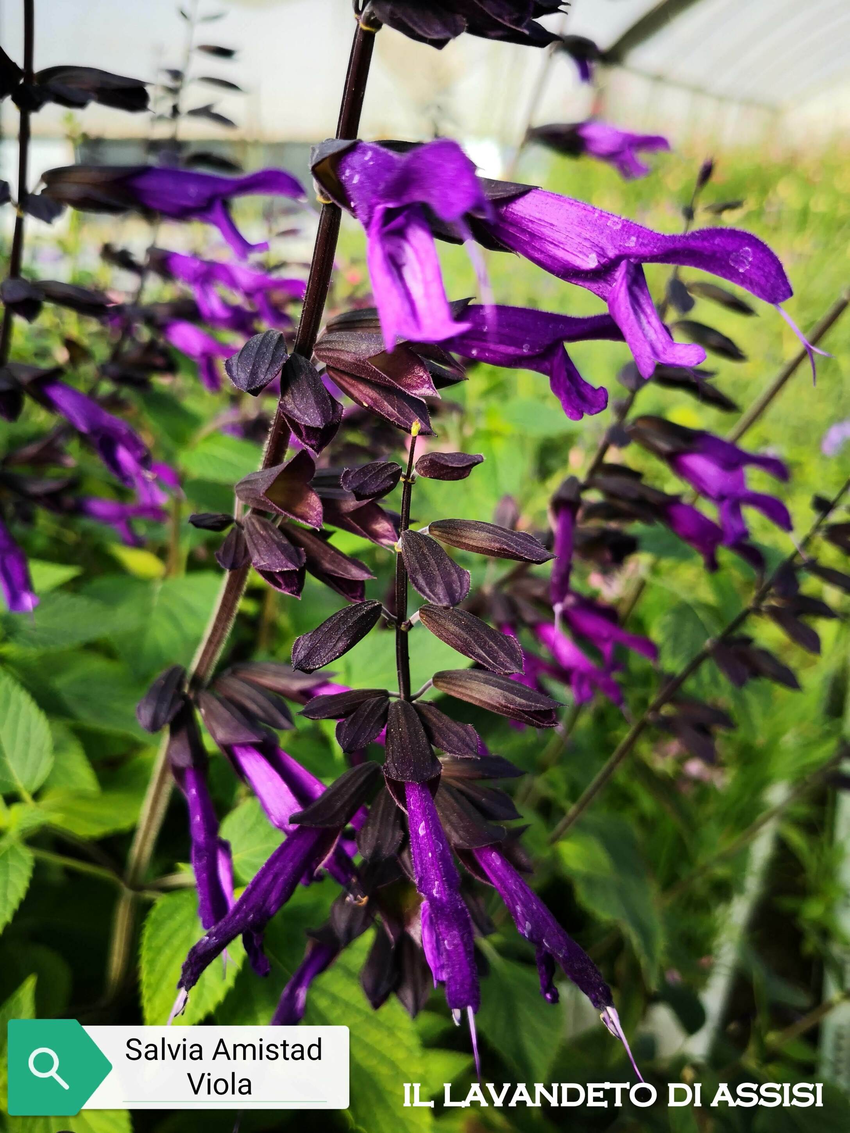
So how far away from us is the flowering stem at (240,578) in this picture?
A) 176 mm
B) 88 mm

A

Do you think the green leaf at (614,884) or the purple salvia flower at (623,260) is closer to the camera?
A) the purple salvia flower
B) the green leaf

A

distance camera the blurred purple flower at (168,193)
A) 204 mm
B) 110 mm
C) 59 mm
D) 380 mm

A

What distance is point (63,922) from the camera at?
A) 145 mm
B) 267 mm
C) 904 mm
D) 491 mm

B

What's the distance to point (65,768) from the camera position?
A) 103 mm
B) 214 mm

B

